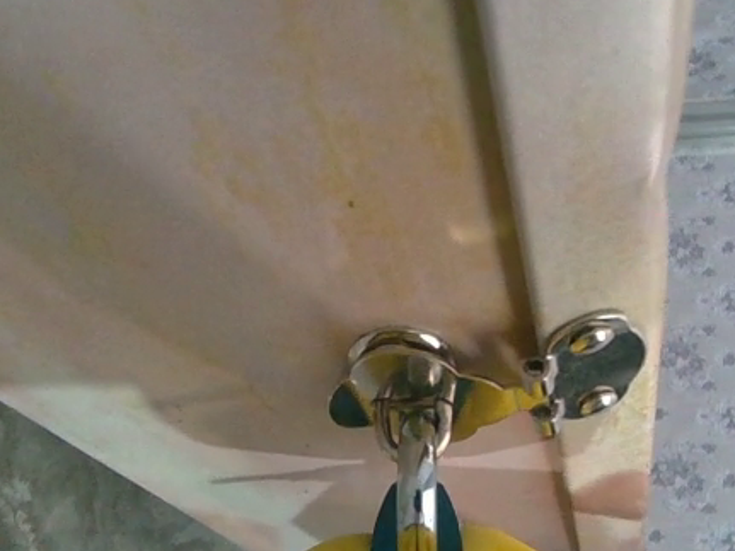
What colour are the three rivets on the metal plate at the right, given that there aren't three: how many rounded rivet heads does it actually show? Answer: Two
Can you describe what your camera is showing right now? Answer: I'm looking closely at a pale, pinkish panel with yellowish stains and a raised strip along its right side. Shiny metal hardware is mounted near the bottom, with a metal rod and some yellow and dark green parts in front of it. A patterned, bluish-grey surface is visible on the right, and a mottled grey-green one in the lower left corner.
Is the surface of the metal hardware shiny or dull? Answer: Shiny
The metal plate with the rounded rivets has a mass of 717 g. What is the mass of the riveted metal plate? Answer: 717 g
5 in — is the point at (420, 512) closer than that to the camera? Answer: Yes.
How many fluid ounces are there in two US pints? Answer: 32 US fluid ounces
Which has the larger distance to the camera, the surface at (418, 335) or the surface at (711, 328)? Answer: The surface at (711, 328).
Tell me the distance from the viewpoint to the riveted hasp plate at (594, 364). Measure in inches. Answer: Roughly 3 in.
